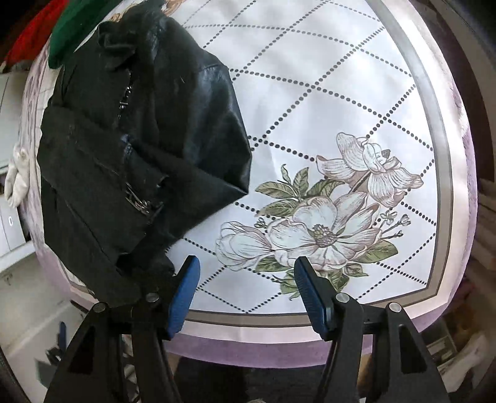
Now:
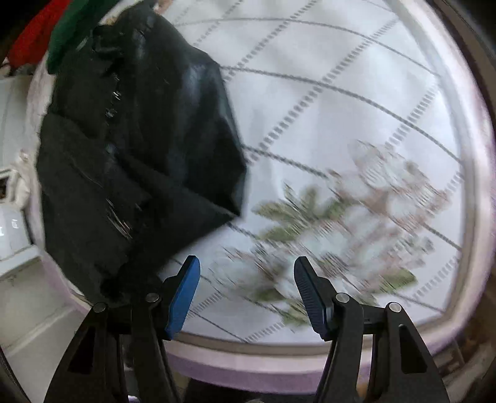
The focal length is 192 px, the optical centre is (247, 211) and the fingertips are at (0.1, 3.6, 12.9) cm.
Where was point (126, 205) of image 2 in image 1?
[145, 186]
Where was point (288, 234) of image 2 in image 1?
[285, 209]
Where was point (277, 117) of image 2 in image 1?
[277, 114]
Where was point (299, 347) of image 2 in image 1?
[298, 317]
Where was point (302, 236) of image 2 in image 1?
[298, 211]
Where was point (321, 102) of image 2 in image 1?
[312, 101]
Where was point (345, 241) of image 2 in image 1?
[334, 216]
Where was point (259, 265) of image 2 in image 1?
[261, 237]
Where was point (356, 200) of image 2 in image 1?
[342, 181]
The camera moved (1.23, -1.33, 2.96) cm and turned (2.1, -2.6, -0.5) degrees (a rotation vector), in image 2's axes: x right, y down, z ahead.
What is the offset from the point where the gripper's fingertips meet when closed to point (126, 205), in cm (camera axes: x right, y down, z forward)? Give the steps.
Same point in image 1: (145, 186)
Lens distortion: too large to triangulate
Estimated depth ≈ 15.1 cm
Right of the camera ≈ -11.0 cm
Down from the camera ≈ -0.5 cm
Offset = (right, down, depth) - fingertips = (-11.0, -0.5, 15.1) - (0.1, 3.6, 12.9) = (-11.1, -4.1, 2.2) cm
Is that point where the fingertips would close? no
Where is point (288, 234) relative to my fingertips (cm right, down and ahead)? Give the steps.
Same point in image 1: (285, 209)
Lens distortion: small
With the camera's turn undone = (285, 209) rotated by (-2.1, 2.6, 0.5) degrees = (294, 216)
Parallax in y = 216 - 234 = -18 px
Pixels from centre = 216 - 211 = 5 px
Depth = (focal length * move down - pixels from centre * move ahead) / parallax = (192 * (-1.33) - 5 * 2.96) / (-18) = (-255.36 - 14.8) / (-18) = -270.16 / (-18) = 15.0 cm
Right of the camera = (x - centre x) * depth / focal length = (288 - 247) * 15.0 / 192 = 3.2 cm
Down from the camera = (y - centre y) * depth / focal length = (234 - 211) * 15.0 / 192 = 1.8 cm
Offset = (right, down, depth) - fingertips = (3.2, 1.8, 15.0) - (0.1, 3.6, 12.9) = (3.1, -1.8, 2.1) cm
Is that point where the fingertips would close? no
